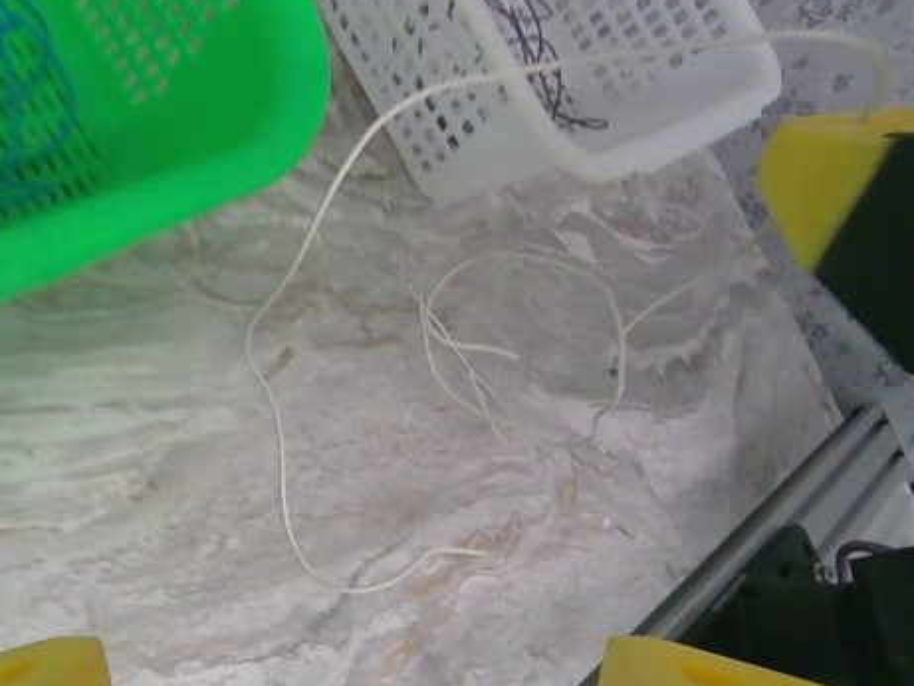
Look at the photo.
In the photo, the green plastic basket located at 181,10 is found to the left of the gripper.
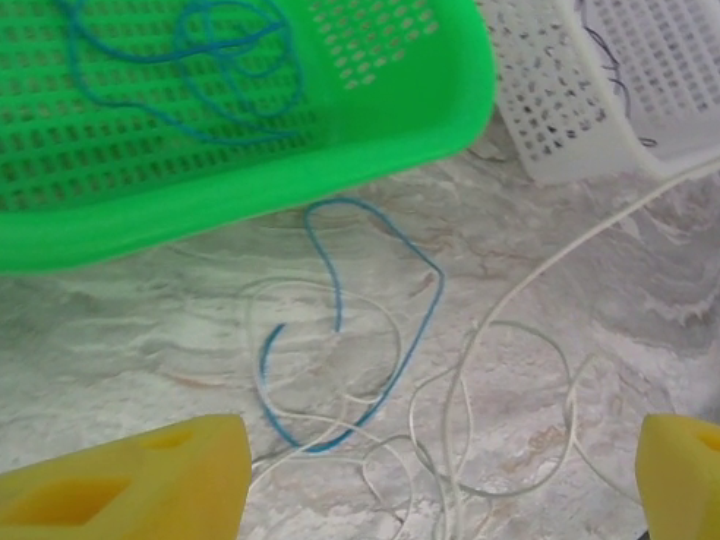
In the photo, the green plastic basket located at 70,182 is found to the left of the gripper.
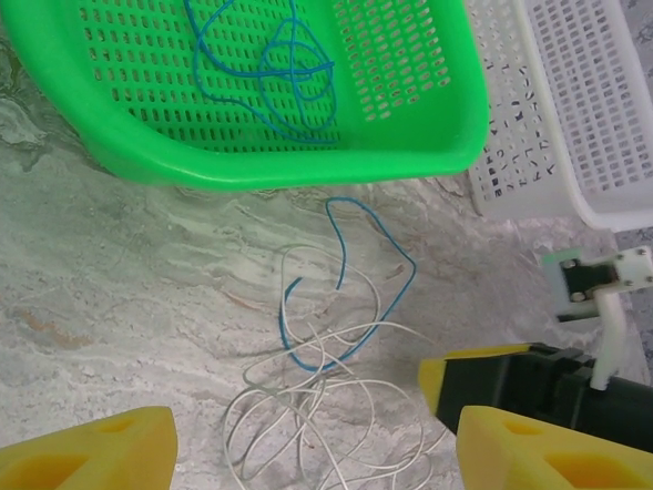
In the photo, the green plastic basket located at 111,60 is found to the left of the gripper.
